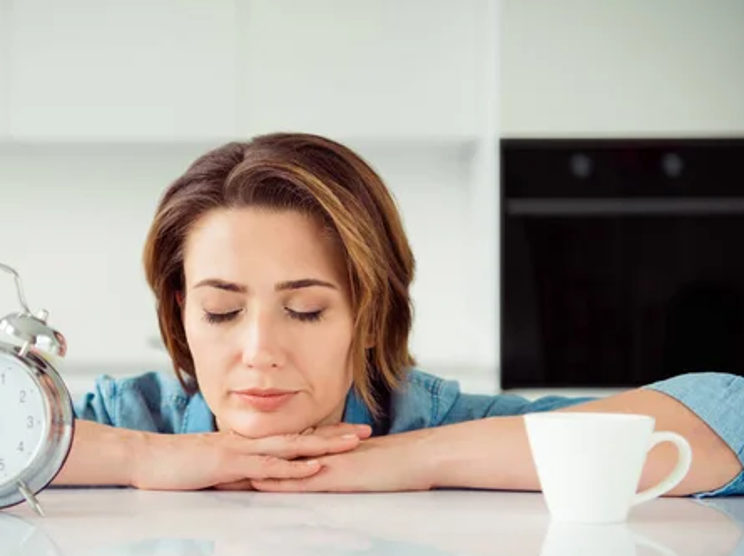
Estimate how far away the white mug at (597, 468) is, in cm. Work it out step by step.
Opposite edges: (533, 461), (692, 461)
Physical size ≈ 13.9 cm
Apparent size = 692 - 533 = 159 px
Focal length ≈ 1060 px
Depth = focal length × physical size / apparent size = 1060 × 13.9 / 159 = 92.7 cm
